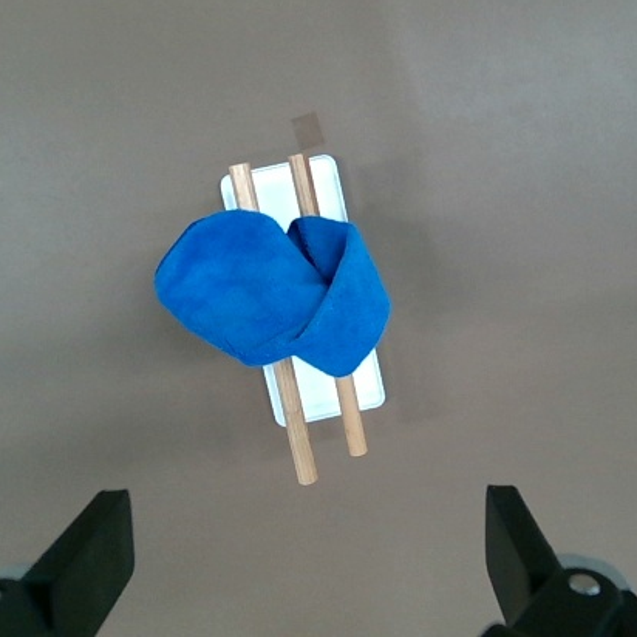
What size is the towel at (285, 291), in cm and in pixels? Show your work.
Actual span ≈ 16.0 cm
Edges: (155, 275), (388, 304)
Apparent span = √((388 - 155)² + (304 - 275)²) = 235 px
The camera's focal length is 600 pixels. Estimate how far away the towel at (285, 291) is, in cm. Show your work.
Depth = focal length · actual span / apparent span = 600 · 16.0 / 235 = 40.9 cm
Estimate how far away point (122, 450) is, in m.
0.57
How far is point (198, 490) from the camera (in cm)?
57.9
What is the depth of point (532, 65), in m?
0.55
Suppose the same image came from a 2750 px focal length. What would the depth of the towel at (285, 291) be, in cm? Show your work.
Depth = focal length · actual span / apparent span = 2750 · 16.0 / 235 = 187.2 cm
